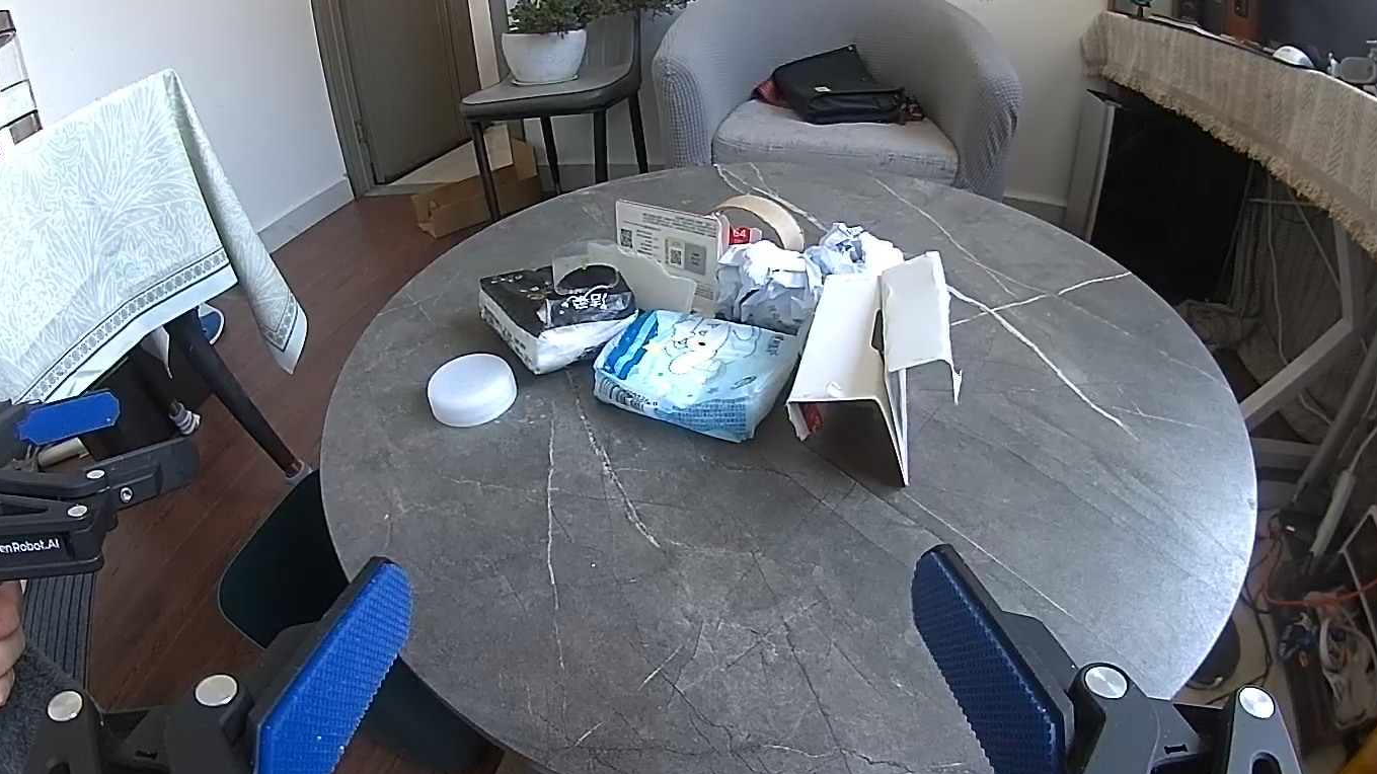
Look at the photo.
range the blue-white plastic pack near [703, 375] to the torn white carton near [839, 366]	6.2 cm
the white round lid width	3.9 cm
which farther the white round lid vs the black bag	the black bag
